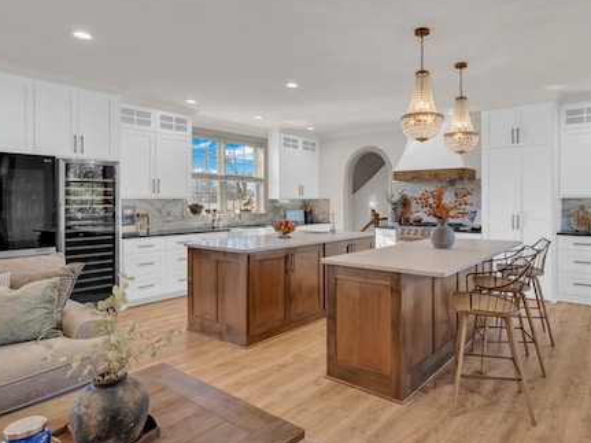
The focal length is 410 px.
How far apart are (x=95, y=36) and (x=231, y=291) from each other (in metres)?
2.42

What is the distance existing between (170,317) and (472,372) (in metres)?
3.25

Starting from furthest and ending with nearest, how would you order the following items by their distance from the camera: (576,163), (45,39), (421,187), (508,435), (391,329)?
(421,187)
(576,163)
(45,39)
(391,329)
(508,435)

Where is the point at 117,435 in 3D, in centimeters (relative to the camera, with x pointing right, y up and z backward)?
(-55, -66, -138)

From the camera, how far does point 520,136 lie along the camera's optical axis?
512 cm

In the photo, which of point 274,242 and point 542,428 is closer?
point 542,428

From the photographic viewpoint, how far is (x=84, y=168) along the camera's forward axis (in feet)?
15.8

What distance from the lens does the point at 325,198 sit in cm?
845

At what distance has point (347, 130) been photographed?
7651 mm

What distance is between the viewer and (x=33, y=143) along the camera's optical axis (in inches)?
175

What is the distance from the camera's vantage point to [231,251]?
378 centimetres

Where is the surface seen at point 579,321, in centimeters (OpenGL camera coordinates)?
(308, -108, -418)

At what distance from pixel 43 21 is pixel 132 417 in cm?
299

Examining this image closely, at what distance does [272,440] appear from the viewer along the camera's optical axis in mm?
1475

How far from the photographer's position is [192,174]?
22.2 feet

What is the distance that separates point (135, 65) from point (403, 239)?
468 cm

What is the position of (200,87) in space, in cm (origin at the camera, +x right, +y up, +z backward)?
(-109, 159, -482)

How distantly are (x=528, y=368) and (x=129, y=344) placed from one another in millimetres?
3035

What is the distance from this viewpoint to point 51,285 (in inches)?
106

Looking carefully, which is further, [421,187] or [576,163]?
[421,187]

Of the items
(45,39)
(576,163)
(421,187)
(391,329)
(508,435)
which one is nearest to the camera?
(508,435)

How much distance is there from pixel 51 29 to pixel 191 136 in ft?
9.56

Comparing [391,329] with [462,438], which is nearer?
[462,438]
